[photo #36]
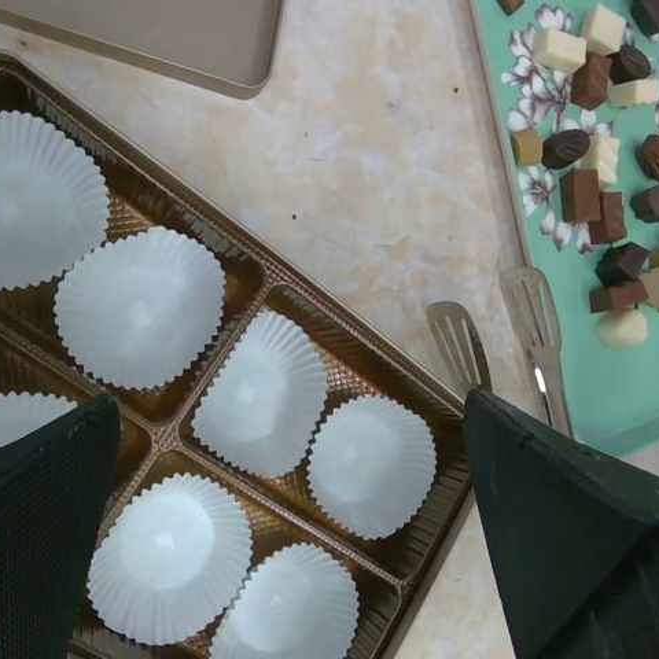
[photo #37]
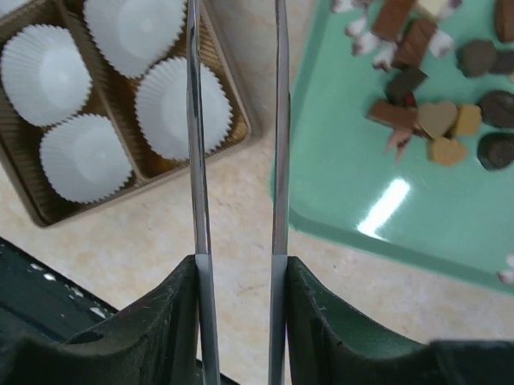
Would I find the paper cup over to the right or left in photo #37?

left

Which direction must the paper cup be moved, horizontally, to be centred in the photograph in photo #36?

right

